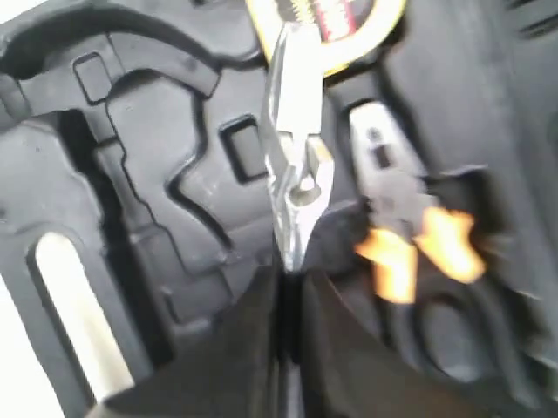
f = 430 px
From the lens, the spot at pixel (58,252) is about 7.8 in away.
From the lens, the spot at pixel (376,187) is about 7.2 in away.
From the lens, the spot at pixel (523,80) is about 6.3 in away.
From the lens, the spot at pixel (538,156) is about 6.4 in away.
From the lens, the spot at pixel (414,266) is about 7.5 in away.
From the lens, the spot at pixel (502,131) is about 6.4 in away.
